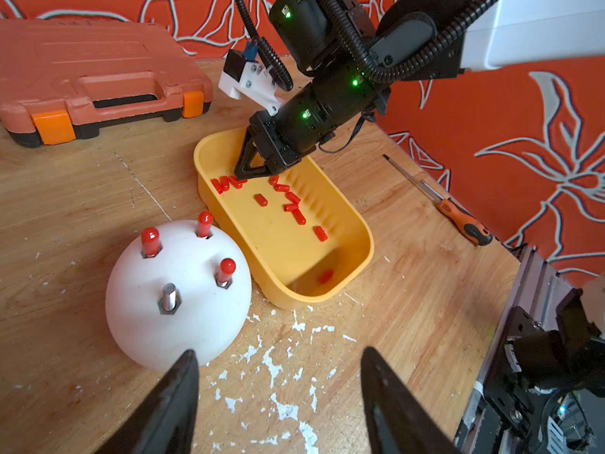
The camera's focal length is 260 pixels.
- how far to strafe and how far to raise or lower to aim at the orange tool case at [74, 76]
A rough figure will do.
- 26 centimeters left and 8 centimeters up
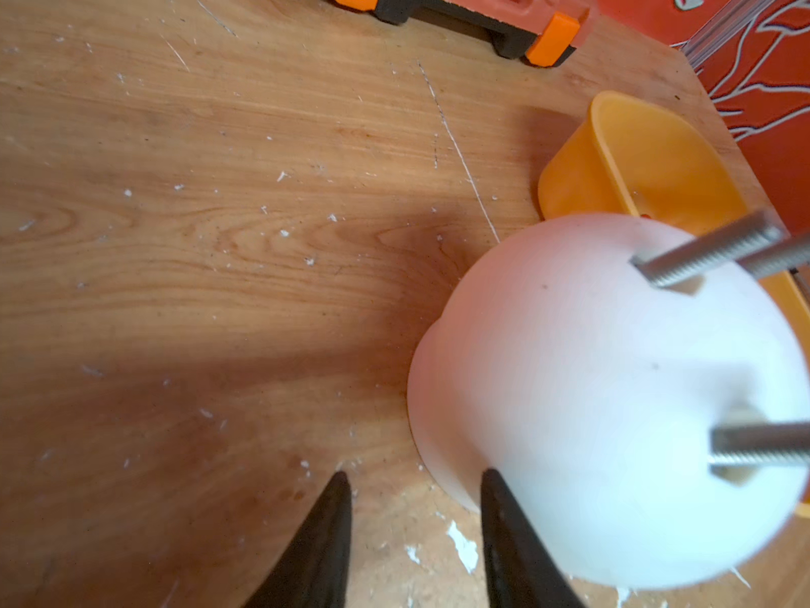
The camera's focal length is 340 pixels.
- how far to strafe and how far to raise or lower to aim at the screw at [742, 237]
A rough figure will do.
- 7 centimeters right and 6 centimeters up
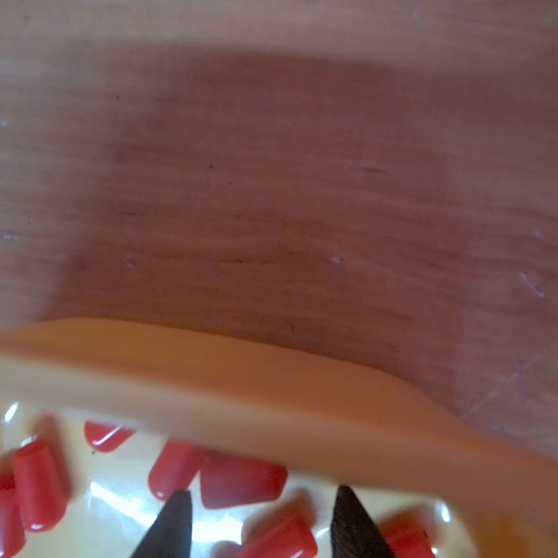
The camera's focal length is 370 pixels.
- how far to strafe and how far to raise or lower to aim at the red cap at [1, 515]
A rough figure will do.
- 8 centimeters left and 2 centimeters down
